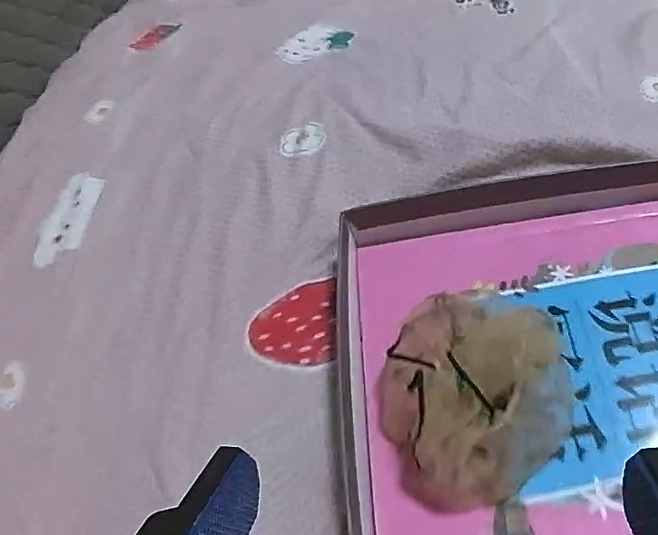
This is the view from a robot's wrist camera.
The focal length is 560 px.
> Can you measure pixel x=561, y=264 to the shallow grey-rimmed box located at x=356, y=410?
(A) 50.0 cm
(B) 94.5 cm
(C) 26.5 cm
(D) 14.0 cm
D
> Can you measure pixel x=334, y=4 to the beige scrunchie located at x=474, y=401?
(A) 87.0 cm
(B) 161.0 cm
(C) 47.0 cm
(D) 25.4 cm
C
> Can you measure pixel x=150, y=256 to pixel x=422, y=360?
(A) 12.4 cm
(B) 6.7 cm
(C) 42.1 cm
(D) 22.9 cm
D
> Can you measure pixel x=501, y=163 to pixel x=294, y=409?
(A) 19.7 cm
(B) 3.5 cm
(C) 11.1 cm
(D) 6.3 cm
A
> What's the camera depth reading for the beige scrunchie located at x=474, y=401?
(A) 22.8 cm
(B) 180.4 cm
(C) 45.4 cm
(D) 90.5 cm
A
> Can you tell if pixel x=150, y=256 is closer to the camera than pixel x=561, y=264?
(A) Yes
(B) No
B
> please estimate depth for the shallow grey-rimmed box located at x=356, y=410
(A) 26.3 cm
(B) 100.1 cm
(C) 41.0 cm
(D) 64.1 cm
A
